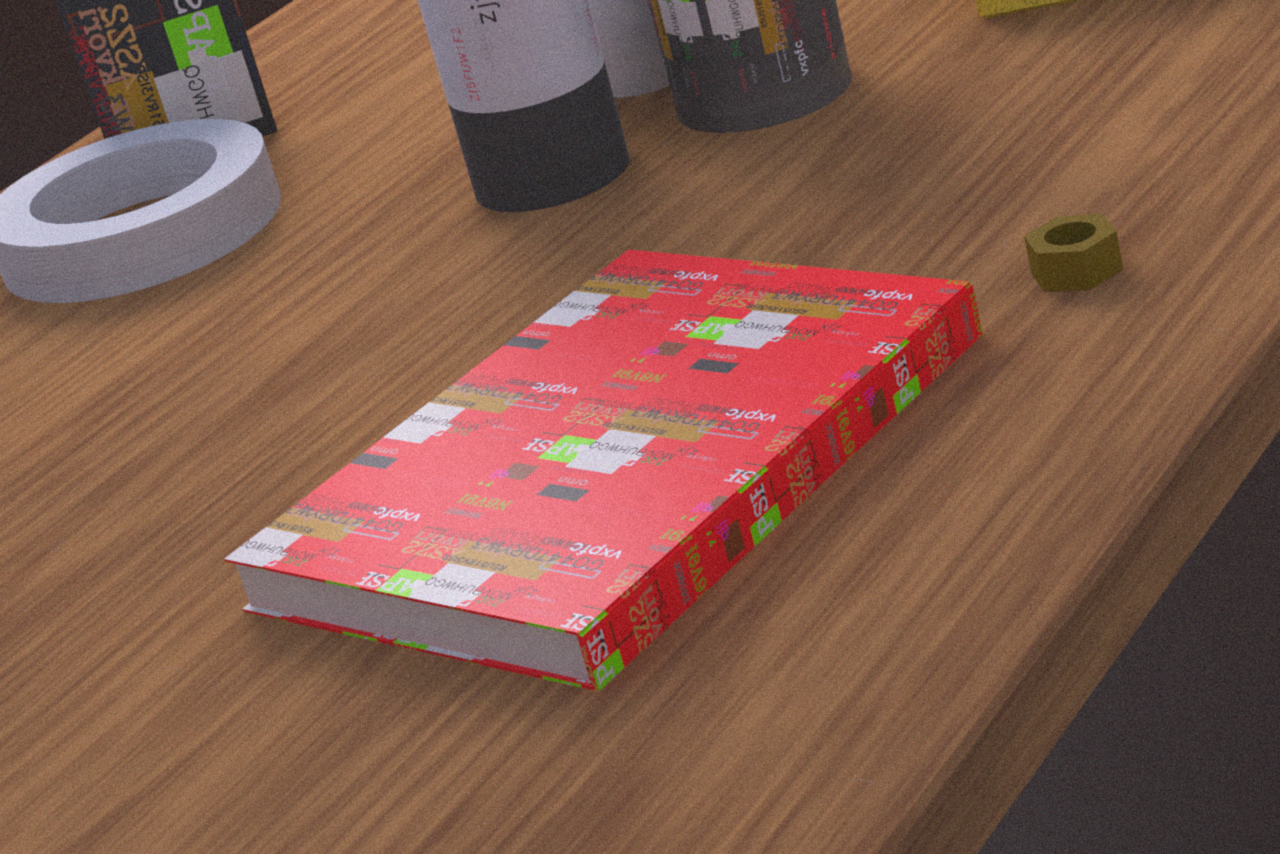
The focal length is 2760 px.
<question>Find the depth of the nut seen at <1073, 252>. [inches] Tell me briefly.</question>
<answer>Somewhere near 33.2 inches.</answer>
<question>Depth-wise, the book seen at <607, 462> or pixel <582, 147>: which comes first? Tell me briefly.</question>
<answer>The book seen at <607, 462> sits closer.</answer>
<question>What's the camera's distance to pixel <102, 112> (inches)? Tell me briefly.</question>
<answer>44.7 inches from the camera.</answer>
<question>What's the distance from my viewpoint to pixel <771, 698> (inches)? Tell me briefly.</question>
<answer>27.2 inches from the camera.</answer>
